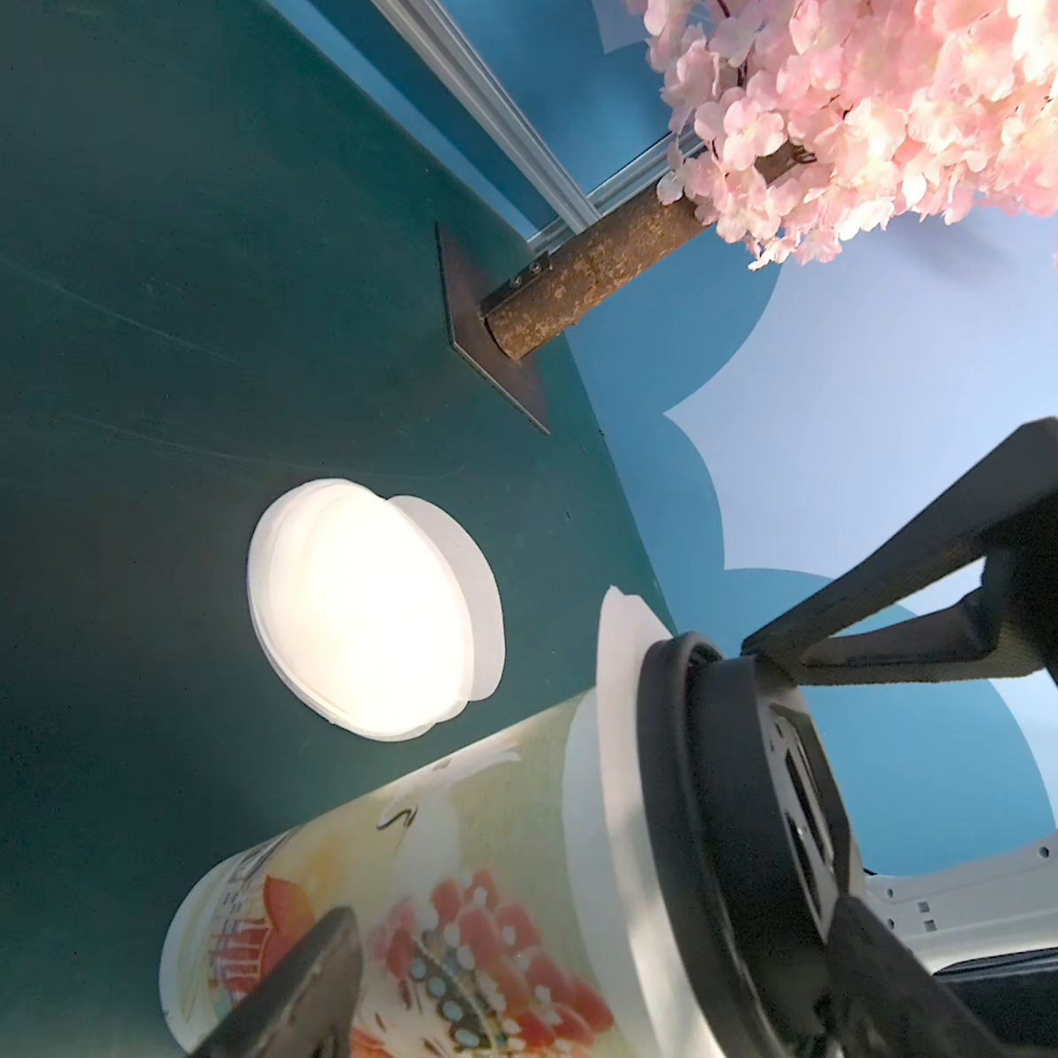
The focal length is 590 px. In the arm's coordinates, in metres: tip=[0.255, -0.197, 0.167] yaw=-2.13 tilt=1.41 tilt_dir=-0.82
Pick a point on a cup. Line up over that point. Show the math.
Cup: at (420, 870)
Where the gripper would land: (597, 899)
Offset right in the picture ~ 0.002 m
Offset up in the picture ~ 0.013 m
Picture right, in the arm's axes = (cos(yaw), sin(yaw)) = (cos(-2.13), sin(-2.13)) = (-0.531, -0.848)
Picture up, in the arm's axes = (-sin(yaw), cos(yaw)) = (0.848, -0.531)
Move = offset right * picture right + offset up * picture up = 0.002 * (-0.531, -0.848) + 0.013 * (0.848, -0.531) = (0.010, -0.009) m
New position = tip + move = (0.255, -0.197) + (0.010, -0.009) = (0.265, -0.206) m
Distance to move = sqrt(0.010**2 + (-0.009)**2) = 0.013 m
Lined up to begin with (within 0.02 m)? 0.013 < 0.02, so yes
